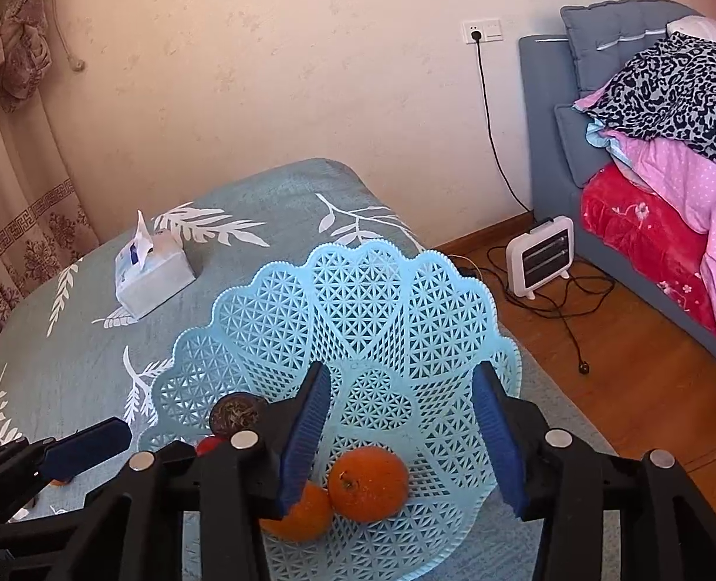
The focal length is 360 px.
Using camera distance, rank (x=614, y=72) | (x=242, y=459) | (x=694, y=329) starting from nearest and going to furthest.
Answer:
(x=242, y=459) → (x=694, y=329) → (x=614, y=72)

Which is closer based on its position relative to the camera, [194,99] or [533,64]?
[194,99]

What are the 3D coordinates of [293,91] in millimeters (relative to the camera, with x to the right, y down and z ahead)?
(-221, -628, 1011)

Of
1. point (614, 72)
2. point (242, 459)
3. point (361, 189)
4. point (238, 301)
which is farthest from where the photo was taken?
point (614, 72)

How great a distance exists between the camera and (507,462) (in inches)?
2.93

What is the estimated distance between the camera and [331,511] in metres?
0.15

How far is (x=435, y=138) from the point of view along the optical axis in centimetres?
121.9

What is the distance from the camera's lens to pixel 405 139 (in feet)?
3.92

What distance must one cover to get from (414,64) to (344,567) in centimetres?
130.5

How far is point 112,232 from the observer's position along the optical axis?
3.456 ft

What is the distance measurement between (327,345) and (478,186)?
1319mm

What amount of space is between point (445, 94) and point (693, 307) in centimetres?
111.7

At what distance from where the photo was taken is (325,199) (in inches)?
17.84

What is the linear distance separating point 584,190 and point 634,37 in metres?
0.77

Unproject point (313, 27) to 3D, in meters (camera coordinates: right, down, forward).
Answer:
(-0.164, -0.822, 0.911)

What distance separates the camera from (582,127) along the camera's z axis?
3.346ft

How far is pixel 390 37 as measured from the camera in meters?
0.98

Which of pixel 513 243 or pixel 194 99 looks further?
pixel 513 243

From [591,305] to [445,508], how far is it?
1.25 m

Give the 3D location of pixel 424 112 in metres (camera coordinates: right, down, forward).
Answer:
(0.225, -0.633, 1.157)

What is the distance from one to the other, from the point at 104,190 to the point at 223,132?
471 millimetres

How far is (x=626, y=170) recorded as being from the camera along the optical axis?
924 mm
